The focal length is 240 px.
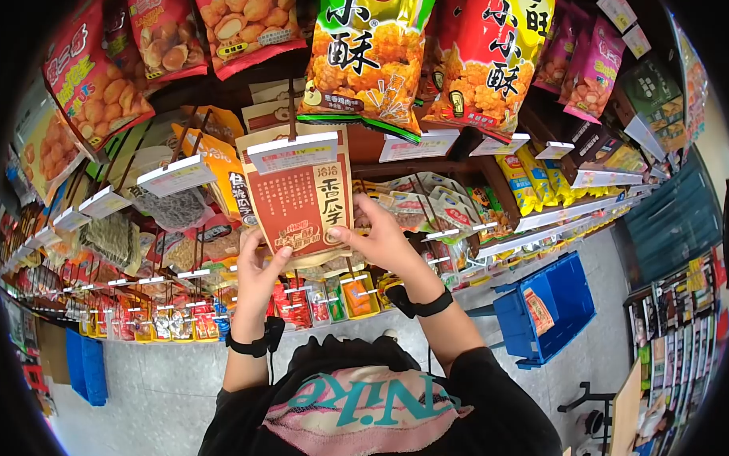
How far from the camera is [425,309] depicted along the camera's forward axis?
1.189ft

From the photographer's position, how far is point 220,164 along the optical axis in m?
0.288

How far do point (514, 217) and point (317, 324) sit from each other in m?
1.058

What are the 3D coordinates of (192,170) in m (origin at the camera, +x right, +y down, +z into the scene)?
(-0.156, -0.053, 0.178)

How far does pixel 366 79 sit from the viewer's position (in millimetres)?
134

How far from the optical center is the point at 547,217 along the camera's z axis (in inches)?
20.76

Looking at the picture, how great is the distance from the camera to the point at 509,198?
52.1cm

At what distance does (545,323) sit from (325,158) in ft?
3.778

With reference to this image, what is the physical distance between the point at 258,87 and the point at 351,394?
455 mm

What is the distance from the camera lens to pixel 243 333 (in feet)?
1.055

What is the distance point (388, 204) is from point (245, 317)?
41.6cm

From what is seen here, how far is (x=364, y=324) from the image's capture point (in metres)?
1.397

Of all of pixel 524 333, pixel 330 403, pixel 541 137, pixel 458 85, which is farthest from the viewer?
pixel 524 333

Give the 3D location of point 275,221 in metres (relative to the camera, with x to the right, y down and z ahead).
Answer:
(-0.116, -0.009, 0.303)

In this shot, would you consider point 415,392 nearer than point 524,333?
Yes

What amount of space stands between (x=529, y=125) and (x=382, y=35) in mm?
358

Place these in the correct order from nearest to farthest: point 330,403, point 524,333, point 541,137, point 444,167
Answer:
point 330,403
point 541,137
point 444,167
point 524,333

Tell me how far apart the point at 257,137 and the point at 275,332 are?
1.062 feet

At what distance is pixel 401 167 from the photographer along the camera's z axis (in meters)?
0.614

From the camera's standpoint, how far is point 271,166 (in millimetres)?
219

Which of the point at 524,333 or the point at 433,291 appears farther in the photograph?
the point at 524,333

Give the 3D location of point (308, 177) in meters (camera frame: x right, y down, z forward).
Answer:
(-0.068, -0.062, 0.289)

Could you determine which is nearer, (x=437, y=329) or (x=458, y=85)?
(x=458, y=85)
